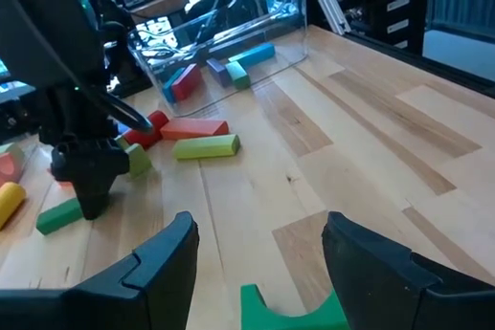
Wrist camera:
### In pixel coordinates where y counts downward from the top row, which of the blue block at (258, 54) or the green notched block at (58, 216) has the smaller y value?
The blue block.

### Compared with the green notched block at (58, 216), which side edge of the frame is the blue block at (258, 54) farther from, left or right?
Left.

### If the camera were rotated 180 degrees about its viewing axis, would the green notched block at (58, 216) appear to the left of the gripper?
No.

